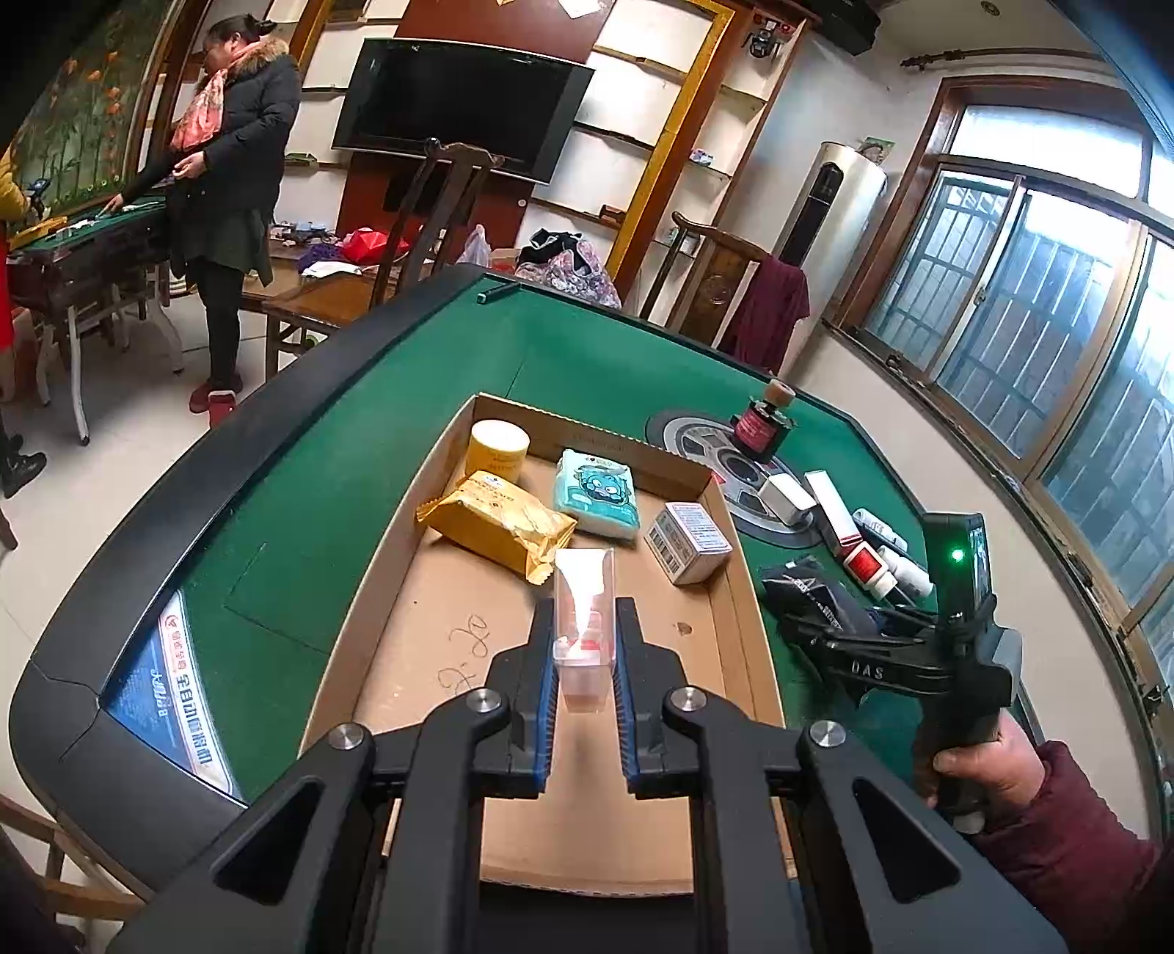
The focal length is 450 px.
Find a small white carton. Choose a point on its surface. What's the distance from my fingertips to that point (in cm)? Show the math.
Where the fingertips would meet: pixel (584, 612), depth ~ 13.1 cm
Small white carton: pixel (690, 540), depth ~ 28.4 cm
Forward = object depth - fingertip depth = 28.4 - 13.1 = 15.3 cm
Right of the fingertips ~ 6.8 cm
Down from the fingertips ~ -0.5 cm
Straight-line distance = sqrt(forward**2 + right**2 + down**2) = sqrt(15.3**2 + 6.8**2 + (-0.5)**2) = 16.8 cm
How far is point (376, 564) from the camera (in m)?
0.187
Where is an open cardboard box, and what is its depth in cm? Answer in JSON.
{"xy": [412, 610], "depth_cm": 21.3}
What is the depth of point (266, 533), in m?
0.210
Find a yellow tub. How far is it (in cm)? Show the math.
Position in the image: (500, 445)
Edge pixels: (468, 445), (525, 455)
Apparent size = sqrt((525 - 468)**2 + (455 - 445)**2) = 58 px
Actual size ~ 3.8 cm
Distance from the camera = focal length * actual size / apparent size = 450 * 3.8 / 58 = 29.5 cm
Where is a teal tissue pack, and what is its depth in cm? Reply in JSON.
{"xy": [595, 496], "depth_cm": 30.5}
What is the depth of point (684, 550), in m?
0.288
